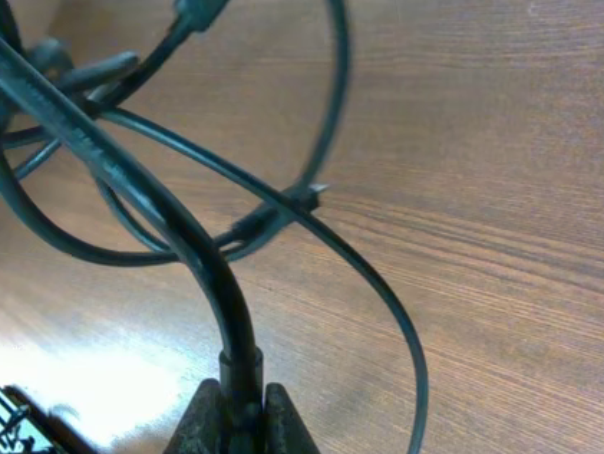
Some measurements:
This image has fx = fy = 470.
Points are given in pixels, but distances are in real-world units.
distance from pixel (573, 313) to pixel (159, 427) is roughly 15.4 inches
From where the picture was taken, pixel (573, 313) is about 13.0 inches away.
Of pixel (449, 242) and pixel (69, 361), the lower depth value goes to pixel (449, 242).
